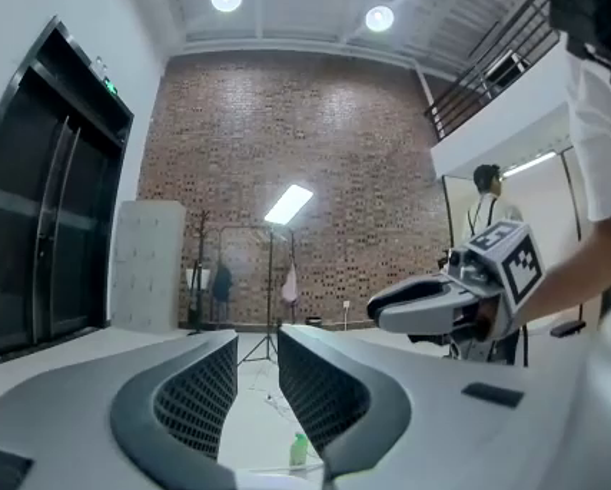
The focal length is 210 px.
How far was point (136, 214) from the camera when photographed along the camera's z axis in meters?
2.35

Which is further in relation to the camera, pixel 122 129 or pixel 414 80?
pixel 414 80

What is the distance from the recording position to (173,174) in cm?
287.8

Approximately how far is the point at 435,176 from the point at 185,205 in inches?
176.51

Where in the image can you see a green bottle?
[298,447]

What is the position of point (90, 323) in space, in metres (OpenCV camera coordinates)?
(-2.723, 1.134, 1.927)

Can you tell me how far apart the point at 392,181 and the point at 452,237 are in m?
1.97

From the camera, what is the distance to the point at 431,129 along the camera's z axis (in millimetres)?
3977

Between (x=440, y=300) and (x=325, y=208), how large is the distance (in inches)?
125.45

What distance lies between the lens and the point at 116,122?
6.746 feet

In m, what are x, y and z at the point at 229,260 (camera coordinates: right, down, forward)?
(-1.078, 0.230, 2.980)

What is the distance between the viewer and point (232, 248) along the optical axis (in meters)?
3.00

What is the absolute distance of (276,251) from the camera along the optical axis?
3.13m

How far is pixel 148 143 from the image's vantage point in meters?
2.80

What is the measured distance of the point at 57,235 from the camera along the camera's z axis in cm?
138.8

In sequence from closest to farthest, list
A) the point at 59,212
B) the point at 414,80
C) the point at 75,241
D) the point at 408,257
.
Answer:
the point at 59,212
the point at 75,241
the point at 408,257
the point at 414,80

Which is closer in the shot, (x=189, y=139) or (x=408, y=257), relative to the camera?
(x=189, y=139)

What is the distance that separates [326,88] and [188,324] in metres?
4.72
